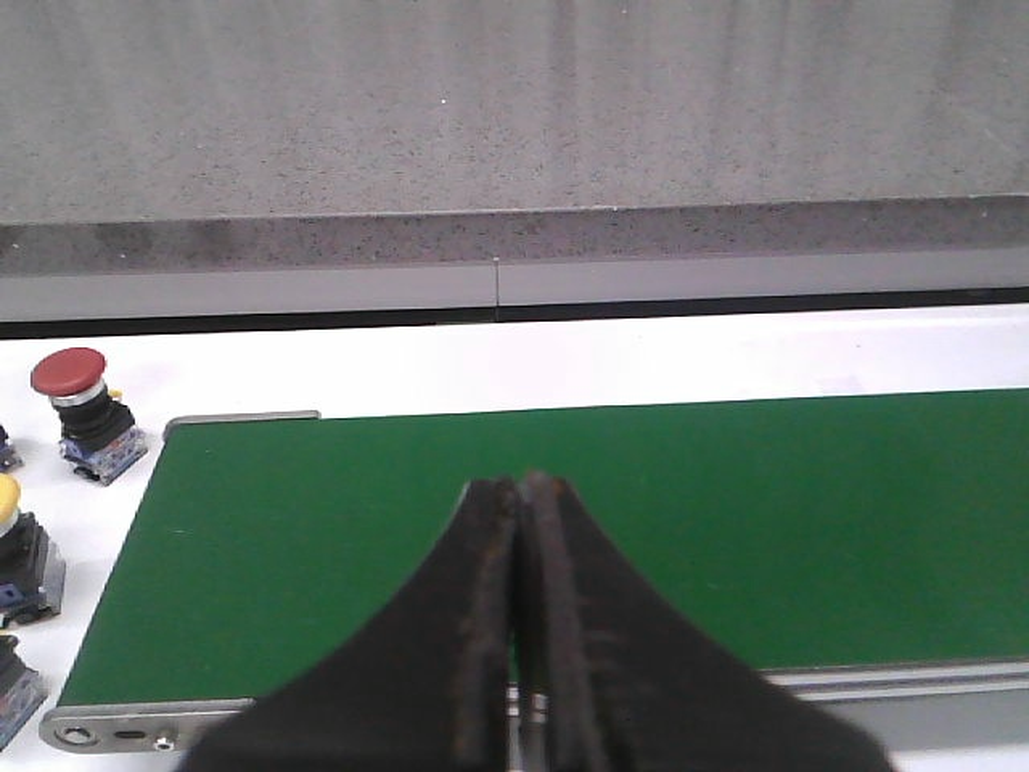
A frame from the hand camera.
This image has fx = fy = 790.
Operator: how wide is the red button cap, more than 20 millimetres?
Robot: yes
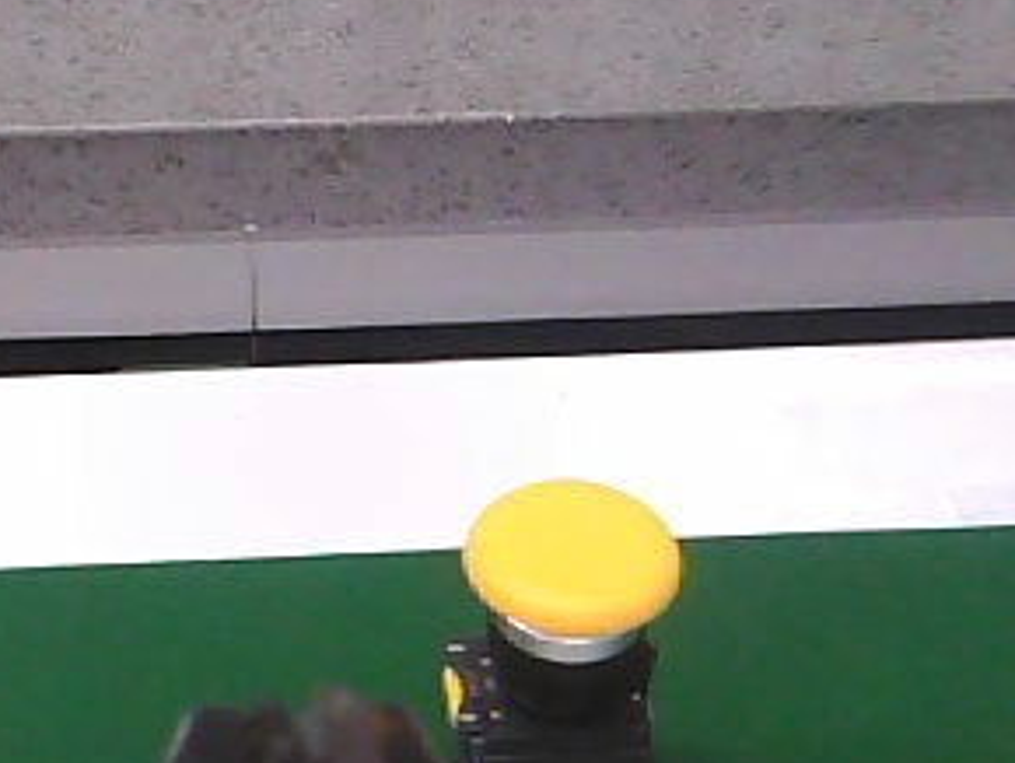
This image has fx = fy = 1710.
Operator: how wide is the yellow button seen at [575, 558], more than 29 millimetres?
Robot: yes
